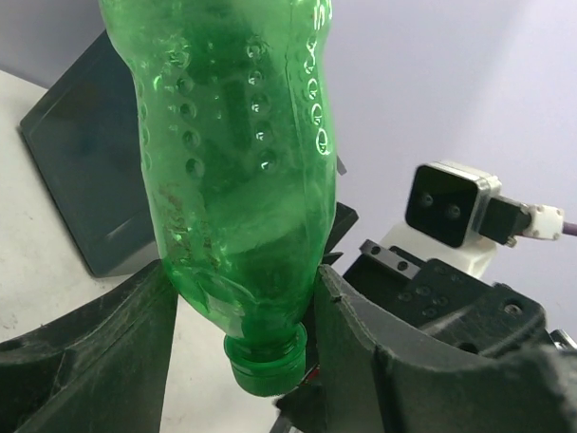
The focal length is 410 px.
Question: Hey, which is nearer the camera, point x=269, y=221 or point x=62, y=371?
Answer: point x=62, y=371

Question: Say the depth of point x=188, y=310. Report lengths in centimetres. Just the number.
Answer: 68.3

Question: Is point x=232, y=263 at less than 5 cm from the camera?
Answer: nope

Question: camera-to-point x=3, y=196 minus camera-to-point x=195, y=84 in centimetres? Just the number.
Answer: 35.4

